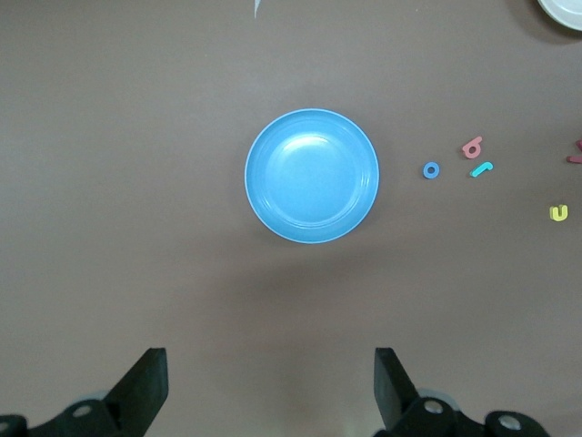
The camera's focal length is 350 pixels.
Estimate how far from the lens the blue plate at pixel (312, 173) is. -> About 53.5 cm.
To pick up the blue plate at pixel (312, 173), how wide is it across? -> Just about 19.5 cm.
